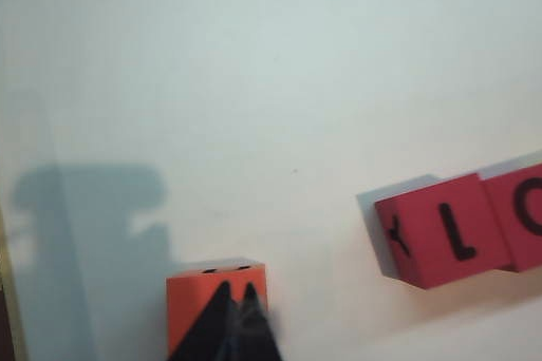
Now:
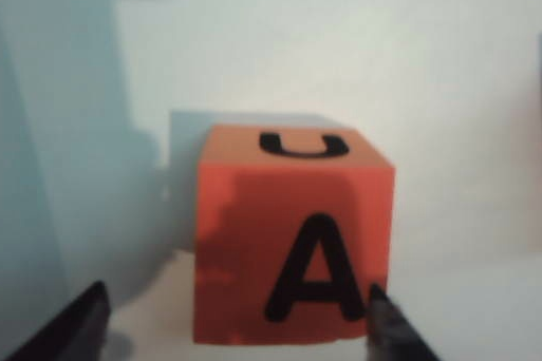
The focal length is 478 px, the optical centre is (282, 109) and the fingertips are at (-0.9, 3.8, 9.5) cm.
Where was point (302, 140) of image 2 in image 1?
[225, 268]
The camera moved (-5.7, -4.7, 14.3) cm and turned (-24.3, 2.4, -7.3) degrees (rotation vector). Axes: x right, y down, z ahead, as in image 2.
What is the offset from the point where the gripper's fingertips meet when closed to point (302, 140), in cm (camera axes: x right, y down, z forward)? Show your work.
Match in image 1: (225, 268)
Lens distortion: small
Corrected for the turn = (225, 268) rotated by (24.3, -2.4, 7.3) degrees = (201, 51)
Shift in x = 201 - 302 = -101 px
Pixels from centre = 201 - 282 = -81 px
Depth = (focal length * move right - pixels from centre * move ahead) / shift = (478 * (-5.7) - (-81) * 14.3) / (-101) = (-2724.6 - (-1158.3)) / (-101) = -1566.3 / (-101) = 15.5 cm
Right of the camera = (x - centre x) * depth / focal length = (302 - 282) * 15.5 / 478 = 0.6 cm
Down from the camera = (y - centre y) * depth / focal length = (140 - 109) * 15.5 / 478 = 1.0 cm
Offset = (right, down, depth) - fingertips = (0.6, 1.0, 15.5) - (-0.9, 3.8, 9.5) = (1.5, -2.8, 6.0) cm
Between the fingers? no
